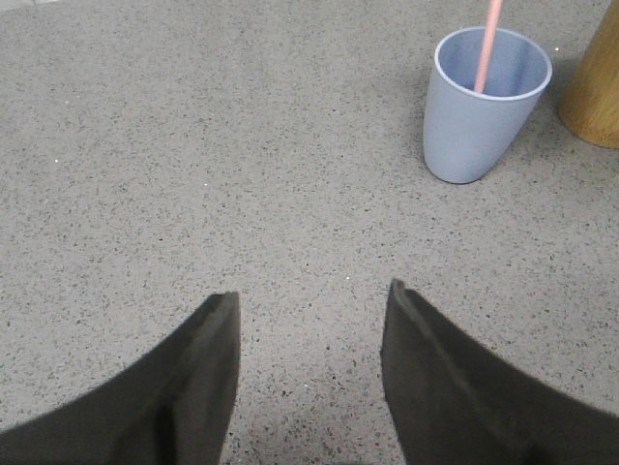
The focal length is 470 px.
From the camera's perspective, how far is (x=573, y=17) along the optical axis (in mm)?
531

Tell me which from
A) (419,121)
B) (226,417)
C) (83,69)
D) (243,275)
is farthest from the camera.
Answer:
(83,69)

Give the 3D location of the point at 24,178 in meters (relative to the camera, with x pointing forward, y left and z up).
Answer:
(0.409, 0.244, 0.028)

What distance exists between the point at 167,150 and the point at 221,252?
0.120 metres

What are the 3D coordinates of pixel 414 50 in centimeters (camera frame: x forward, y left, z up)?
(50.1, -10.9, 16.8)

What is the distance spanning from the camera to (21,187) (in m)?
0.403

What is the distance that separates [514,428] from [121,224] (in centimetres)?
36.4

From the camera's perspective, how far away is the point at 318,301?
1.120ft

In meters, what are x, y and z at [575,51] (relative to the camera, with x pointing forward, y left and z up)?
(0.496, -0.276, 0.165)

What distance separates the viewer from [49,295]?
0.346 m

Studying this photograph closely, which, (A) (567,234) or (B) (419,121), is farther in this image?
(B) (419,121)

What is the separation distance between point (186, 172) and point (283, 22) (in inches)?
9.00

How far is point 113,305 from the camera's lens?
341 mm

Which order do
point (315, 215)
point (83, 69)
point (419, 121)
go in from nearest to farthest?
1. point (315, 215)
2. point (419, 121)
3. point (83, 69)

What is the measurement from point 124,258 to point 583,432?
349 mm

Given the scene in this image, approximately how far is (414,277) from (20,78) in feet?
1.417

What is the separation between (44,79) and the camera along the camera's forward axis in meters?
0.481

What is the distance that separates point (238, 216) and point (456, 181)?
18.2 cm

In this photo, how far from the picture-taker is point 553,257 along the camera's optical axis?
0.360 meters

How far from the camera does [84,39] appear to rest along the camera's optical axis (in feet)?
1.697

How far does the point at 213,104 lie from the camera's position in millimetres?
459

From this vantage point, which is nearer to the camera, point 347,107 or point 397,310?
point 397,310

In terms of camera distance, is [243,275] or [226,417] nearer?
[226,417]
